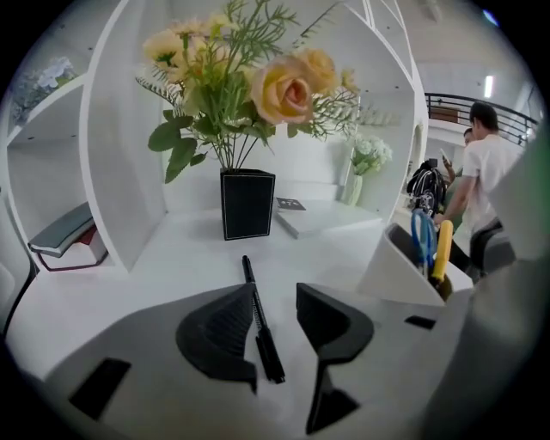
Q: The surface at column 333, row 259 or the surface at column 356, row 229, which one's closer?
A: the surface at column 333, row 259
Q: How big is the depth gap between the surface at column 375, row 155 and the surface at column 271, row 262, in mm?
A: 137 millimeters
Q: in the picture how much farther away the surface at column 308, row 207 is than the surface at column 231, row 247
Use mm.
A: 176 millimeters
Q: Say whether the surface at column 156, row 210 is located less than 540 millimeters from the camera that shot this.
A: yes
